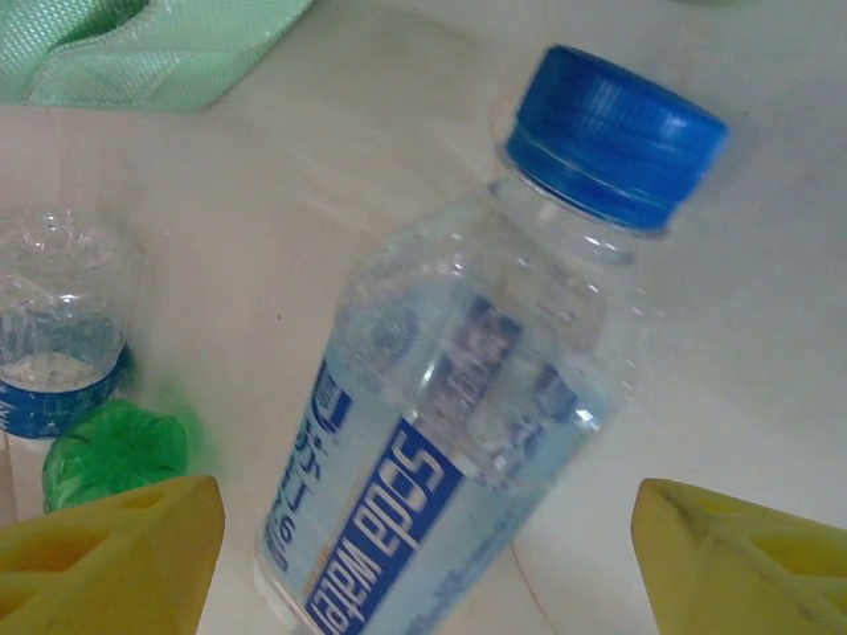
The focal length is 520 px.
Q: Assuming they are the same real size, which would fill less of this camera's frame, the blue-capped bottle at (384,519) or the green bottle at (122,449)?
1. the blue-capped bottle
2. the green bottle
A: 2
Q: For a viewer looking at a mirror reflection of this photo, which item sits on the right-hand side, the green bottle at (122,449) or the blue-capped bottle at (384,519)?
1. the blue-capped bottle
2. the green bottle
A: 2
